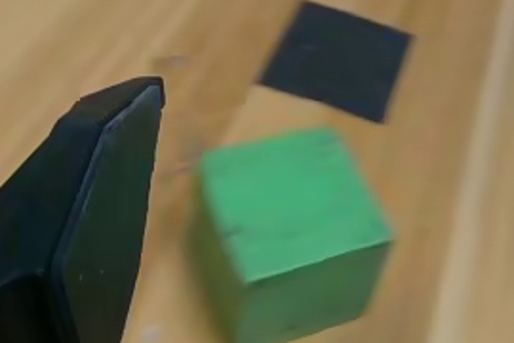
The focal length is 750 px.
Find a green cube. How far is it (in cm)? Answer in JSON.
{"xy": [292, 237], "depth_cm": 17.7}
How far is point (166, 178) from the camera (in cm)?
23.0
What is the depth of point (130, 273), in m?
0.101
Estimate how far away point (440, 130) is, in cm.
26.4
